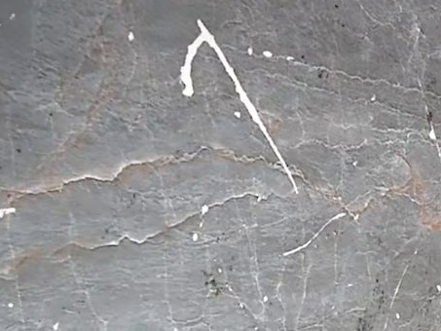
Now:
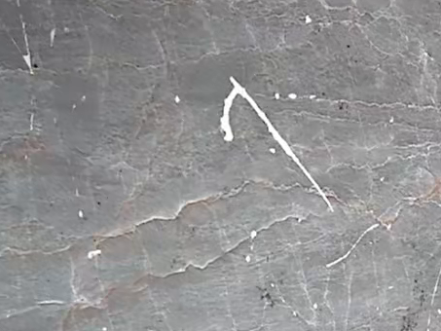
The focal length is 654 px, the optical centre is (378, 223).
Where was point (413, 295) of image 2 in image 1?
[372, 296]
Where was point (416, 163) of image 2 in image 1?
[393, 150]
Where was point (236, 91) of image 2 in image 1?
[202, 37]
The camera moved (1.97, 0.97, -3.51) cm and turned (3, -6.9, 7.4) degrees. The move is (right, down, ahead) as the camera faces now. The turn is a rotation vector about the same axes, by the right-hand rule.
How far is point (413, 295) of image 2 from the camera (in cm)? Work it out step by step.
Same point in image 1: (372, 296)
Lens distortion: small, but non-square pixels can throw off triangulation
Depth by eye ≈ 31.8 cm
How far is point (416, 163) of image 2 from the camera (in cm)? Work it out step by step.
Same point in image 1: (393, 150)
Lens distortion: small
Corrected for the turn = (393, 150) rotated by (-3, 6.9, -7.4) degrees = (465, 178)
Shift in x = 465 − 416 = 49 px
Pixels from centre = 465 − 378 = 87 px
Depth = (focal length × move right − pixels from centre × move ahead) ÷ shift = (654 × 1.97 − 87 × (-3.51)) ÷ 49 = (1288.38 − (-305.37)) ÷ 49 = 1593.75 ÷ 49 = 32.5 cm
